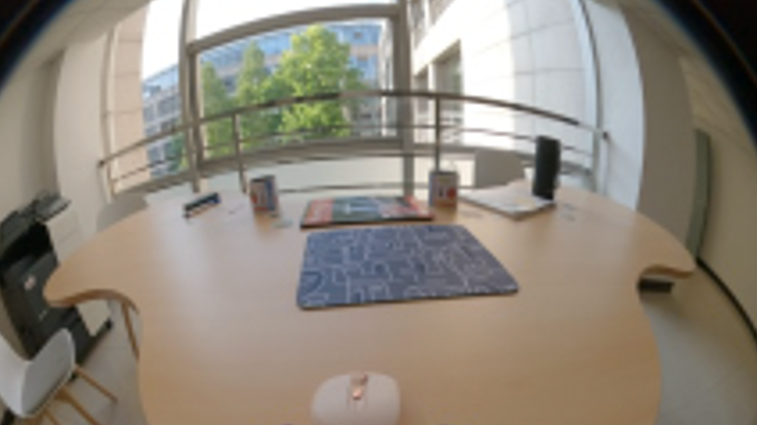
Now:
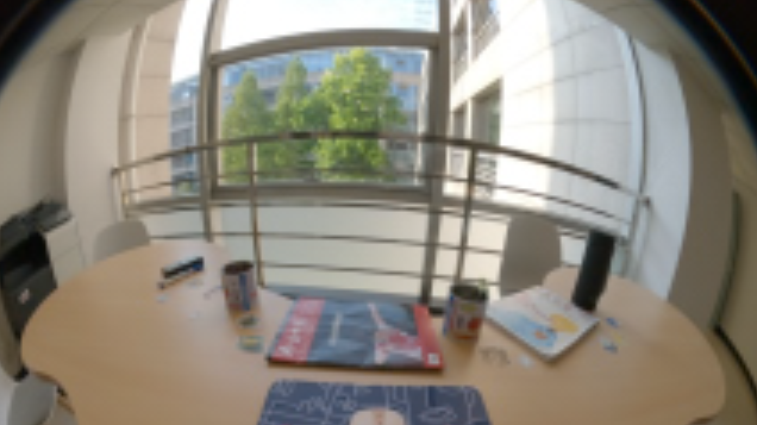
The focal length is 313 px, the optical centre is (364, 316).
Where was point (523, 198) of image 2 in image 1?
[489, 138]
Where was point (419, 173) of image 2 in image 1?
[390, 124]
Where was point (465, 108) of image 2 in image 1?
[427, 72]
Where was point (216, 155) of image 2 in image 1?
[200, 131]
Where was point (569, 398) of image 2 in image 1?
[536, 234]
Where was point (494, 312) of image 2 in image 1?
[467, 196]
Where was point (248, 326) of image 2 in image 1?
[275, 217]
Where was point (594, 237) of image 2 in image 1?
[542, 141]
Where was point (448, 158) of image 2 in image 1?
[415, 109]
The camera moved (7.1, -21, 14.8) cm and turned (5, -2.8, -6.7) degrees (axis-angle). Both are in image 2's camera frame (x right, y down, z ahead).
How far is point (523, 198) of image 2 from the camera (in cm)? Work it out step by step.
Same point in image 1: (489, 138)
Lens distortion: too large to triangulate
Estimated depth ≈ 173.2 cm
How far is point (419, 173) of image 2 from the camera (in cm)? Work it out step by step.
Same point in image 1: (390, 124)
Lens distortion: too large to triangulate
Estimated depth ≈ 167.2 cm
